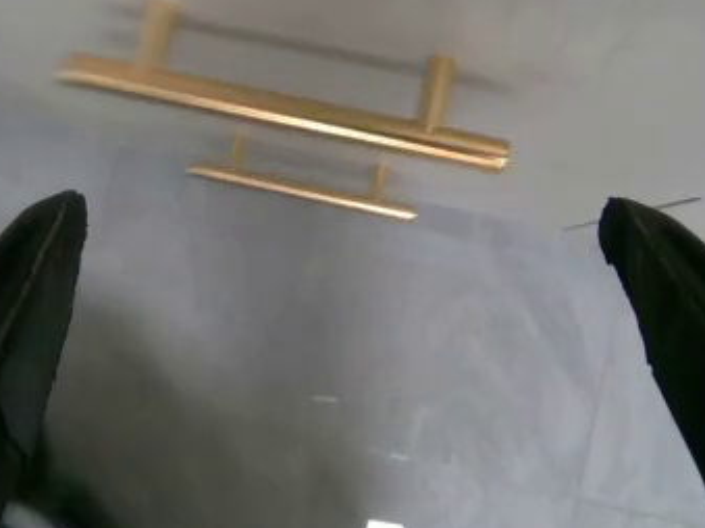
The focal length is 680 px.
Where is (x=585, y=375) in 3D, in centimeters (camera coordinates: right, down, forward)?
(21.8, 10.4, 66.6)

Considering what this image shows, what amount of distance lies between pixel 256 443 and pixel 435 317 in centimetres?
21.0

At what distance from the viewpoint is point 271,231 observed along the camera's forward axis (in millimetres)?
657

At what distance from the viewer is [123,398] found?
2.143 feet

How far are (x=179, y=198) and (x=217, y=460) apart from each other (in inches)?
10.07

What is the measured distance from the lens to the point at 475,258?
662 mm

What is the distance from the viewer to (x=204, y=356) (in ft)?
2.149

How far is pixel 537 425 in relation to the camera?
0.664 meters

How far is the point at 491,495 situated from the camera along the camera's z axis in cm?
66.0

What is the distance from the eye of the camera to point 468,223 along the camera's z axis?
665 mm

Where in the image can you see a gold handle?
(283, 107)

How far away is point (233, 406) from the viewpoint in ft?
2.156

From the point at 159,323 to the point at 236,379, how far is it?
9.2 centimetres

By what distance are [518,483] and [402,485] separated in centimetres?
10.8

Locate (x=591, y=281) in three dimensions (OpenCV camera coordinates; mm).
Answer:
(225, 16, 666)
